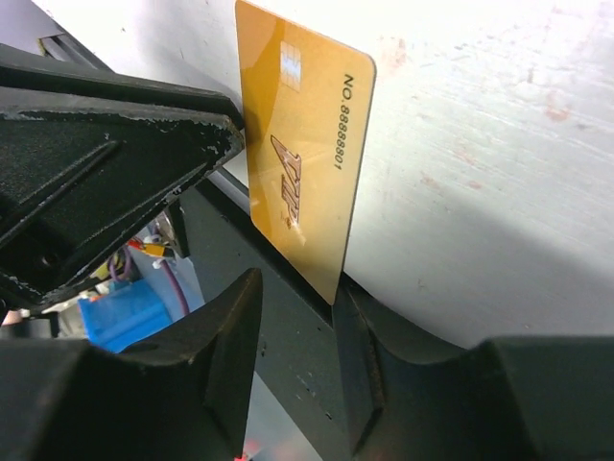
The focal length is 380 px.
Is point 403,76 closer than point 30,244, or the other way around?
point 403,76

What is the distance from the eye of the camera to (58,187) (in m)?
0.112

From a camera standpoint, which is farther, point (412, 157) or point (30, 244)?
point (30, 244)

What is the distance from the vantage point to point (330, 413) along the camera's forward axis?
183 millimetres

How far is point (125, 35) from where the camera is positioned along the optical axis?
7.98 inches

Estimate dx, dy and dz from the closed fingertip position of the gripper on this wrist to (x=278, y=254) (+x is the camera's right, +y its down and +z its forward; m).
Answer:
(-0.009, -0.008, 0.021)

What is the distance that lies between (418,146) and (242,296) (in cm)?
6.3

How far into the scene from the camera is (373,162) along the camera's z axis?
0.090 metres

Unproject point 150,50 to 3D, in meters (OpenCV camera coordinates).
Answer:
(-0.075, -0.087, 0.181)

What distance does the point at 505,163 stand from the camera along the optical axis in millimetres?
64

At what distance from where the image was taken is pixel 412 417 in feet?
0.186

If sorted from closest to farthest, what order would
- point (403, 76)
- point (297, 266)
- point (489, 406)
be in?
point (489, 406), point (403, 76), point (297, 266)

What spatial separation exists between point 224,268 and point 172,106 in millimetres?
125

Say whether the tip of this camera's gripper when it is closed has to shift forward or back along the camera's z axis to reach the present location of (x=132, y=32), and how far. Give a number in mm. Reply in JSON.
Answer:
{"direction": "forward", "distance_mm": 41}

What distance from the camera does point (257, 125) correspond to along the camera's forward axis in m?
0.127

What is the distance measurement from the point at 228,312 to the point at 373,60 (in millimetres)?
67

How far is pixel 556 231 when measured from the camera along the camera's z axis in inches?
2.44

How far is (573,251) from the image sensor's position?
2.40 inches

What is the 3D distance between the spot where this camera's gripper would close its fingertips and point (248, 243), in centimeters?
4.1

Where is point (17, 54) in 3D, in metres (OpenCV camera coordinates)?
(-0.091, -0.055, 0.118)

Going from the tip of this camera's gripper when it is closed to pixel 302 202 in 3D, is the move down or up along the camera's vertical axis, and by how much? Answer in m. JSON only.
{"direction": "up", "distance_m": 0.028}

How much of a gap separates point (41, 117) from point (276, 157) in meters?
0.067

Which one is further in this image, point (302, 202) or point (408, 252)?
point (302, 202)

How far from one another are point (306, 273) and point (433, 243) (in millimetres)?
67

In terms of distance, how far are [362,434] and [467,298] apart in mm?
39

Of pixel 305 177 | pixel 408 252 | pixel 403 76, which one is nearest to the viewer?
pixel 403 76

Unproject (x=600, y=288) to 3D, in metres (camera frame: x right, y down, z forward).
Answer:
(0.048, 0.010, 0.060)
